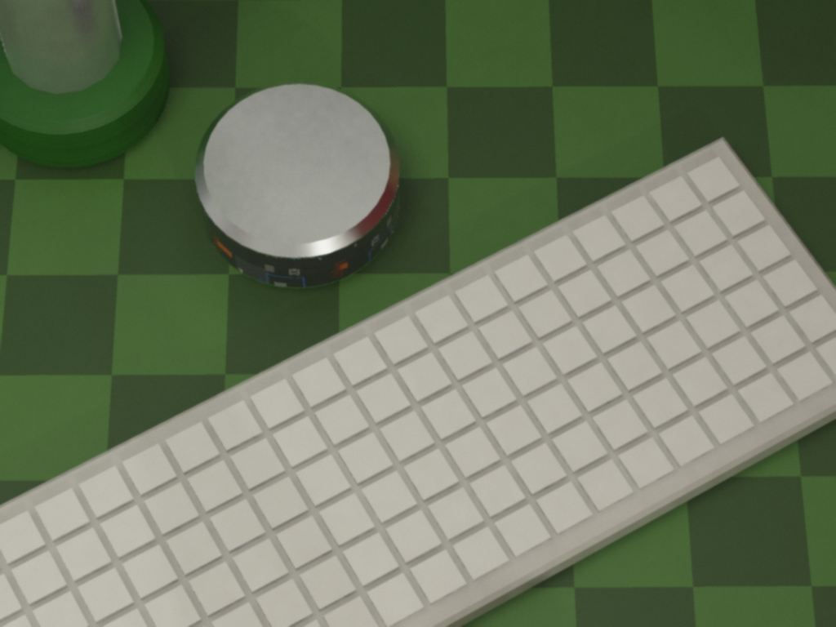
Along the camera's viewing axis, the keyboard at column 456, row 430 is 85.8 cm out.
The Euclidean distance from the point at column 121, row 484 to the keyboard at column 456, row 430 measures 13.4 cm.
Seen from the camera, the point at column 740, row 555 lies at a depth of 85.3 cm.
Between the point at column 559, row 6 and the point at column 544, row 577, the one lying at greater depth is the point at column 559, row 6.
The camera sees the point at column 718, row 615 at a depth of 84.2 cm.
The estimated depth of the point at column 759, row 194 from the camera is 91.2 cm.
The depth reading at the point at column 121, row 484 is 84.6 cm.
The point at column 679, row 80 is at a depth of 95.4 cm.
